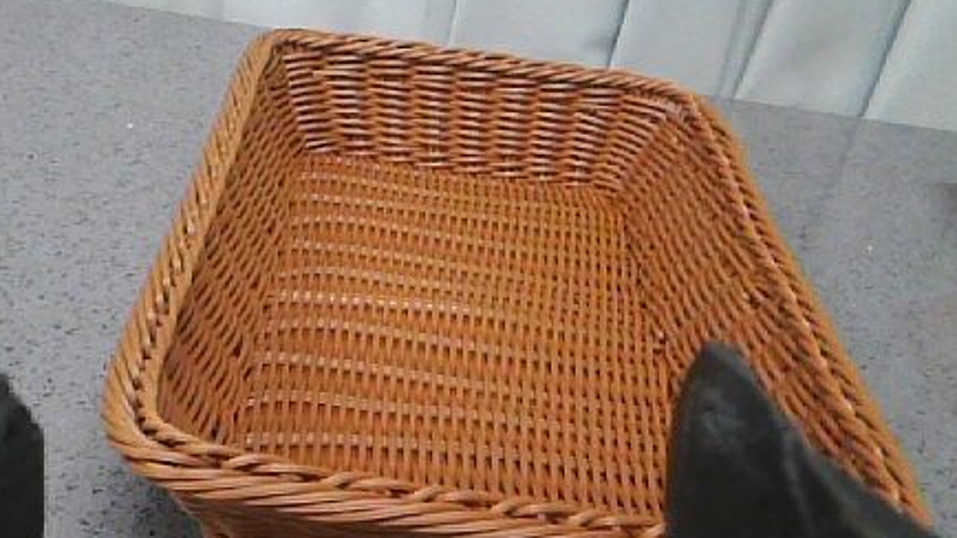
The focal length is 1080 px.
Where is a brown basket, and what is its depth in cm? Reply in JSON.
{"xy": [448, 338], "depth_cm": 44.8}
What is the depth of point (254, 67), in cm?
52.5
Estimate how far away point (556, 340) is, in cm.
45.8
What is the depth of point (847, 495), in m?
0.09
